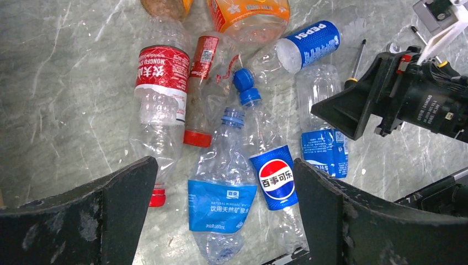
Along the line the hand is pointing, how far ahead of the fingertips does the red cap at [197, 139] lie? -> 10.4 cm
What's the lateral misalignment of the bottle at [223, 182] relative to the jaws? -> 0.8 cm to the left
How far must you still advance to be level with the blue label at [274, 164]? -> 8.8 cm
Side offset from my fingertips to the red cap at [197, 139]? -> 4.1 cm to the left
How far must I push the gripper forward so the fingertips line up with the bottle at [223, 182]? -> 6.4 cm
